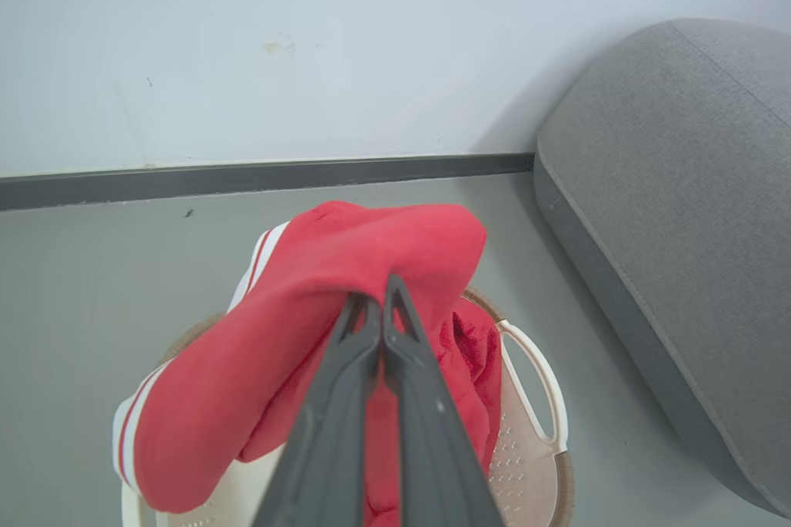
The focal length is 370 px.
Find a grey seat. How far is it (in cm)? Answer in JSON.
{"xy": [713, 225], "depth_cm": 36.5}
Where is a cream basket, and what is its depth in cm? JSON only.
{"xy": [523, 475], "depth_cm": 32.7}
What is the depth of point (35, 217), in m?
0.427
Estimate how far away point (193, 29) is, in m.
0.335
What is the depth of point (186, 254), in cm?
45.4
